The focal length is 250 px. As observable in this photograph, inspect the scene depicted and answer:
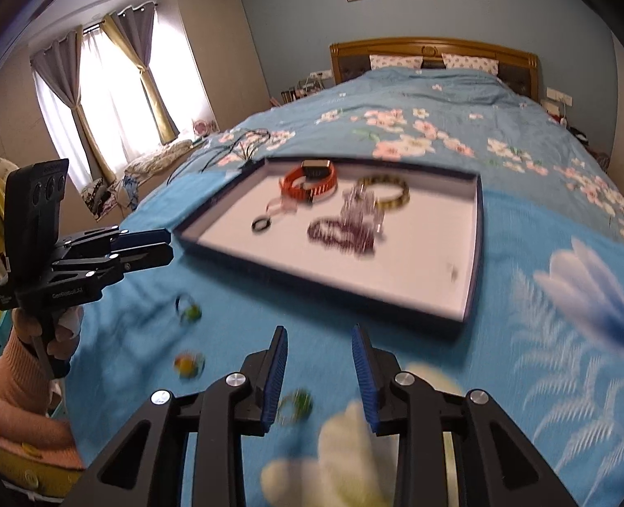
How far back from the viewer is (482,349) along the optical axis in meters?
0.124

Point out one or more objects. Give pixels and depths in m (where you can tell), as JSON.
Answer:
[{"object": "black ring", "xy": [262, 225]}, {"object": "orange watch", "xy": [309, 180]}, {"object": "wooden headboard", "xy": [432, 52]}, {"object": "purple beaded bracelet", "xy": [342, 235]}, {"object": "shallow white tray", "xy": [440, 286], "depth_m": 0.166}, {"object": "tortoiseshell bangle", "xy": [385, 190]}]

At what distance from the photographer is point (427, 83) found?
1229 millimetres

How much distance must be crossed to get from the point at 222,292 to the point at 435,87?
1654mm

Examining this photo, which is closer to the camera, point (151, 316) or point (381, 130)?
point (151, 316)

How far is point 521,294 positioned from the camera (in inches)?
5.53

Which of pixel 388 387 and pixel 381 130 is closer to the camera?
pixel 388 387

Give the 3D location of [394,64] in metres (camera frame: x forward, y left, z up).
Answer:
(1.467, -0.616, 1.477)

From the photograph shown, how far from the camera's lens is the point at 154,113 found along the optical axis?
72.63 inches

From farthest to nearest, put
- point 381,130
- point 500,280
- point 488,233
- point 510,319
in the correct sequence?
point 381,130 > point 488,233 > point 500,280 > point 510,319

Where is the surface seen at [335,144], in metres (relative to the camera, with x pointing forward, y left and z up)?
(0.531, -0.050, 0.245)

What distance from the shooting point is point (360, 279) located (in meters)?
0.190

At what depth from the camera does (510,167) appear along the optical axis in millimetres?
422

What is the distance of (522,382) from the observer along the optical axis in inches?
3.86

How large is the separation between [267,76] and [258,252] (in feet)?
9.797

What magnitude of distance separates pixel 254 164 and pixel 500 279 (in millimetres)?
336

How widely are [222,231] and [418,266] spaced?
21.9 cm

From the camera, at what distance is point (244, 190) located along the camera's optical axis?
342 mm
